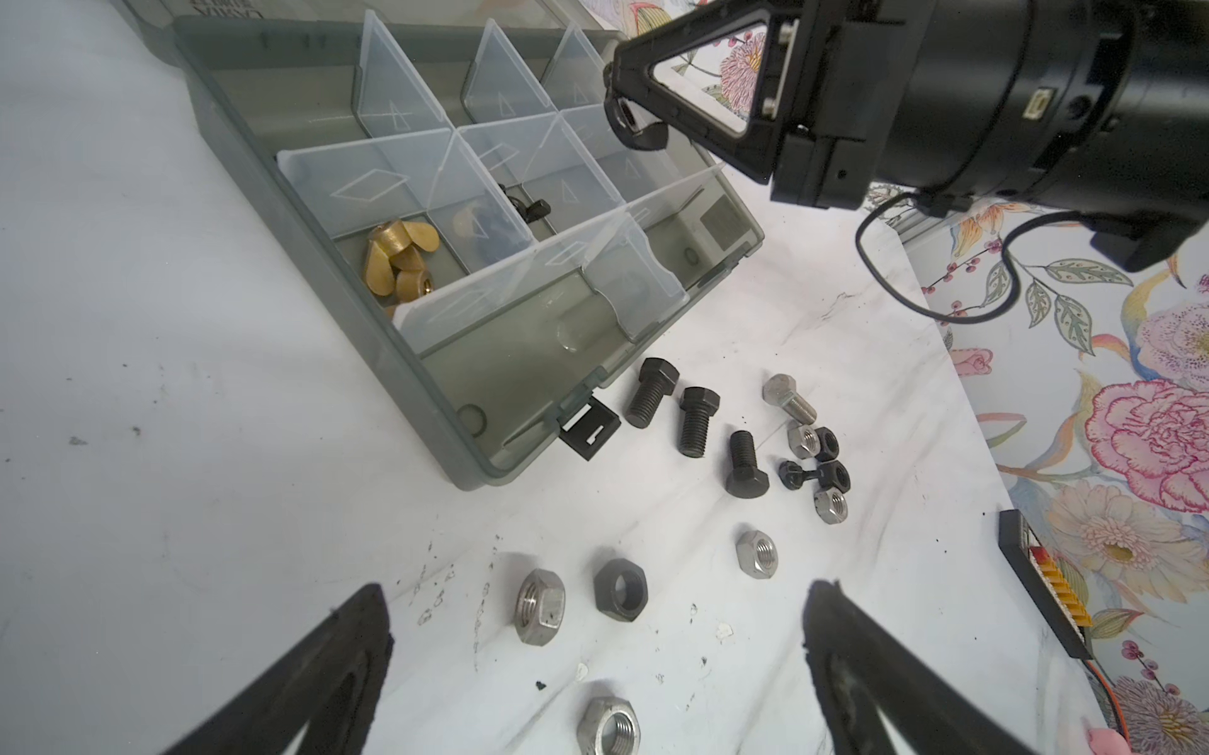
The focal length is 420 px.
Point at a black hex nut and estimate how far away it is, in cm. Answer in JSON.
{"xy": [621, 590], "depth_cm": 20.7}
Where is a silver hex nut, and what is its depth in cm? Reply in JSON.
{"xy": [540, 606], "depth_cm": 17.2}
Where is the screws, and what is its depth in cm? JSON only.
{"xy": [693, 422], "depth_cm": 27.3}
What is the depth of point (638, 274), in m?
0.255
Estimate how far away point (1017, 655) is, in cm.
42.5
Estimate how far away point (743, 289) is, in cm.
39.5
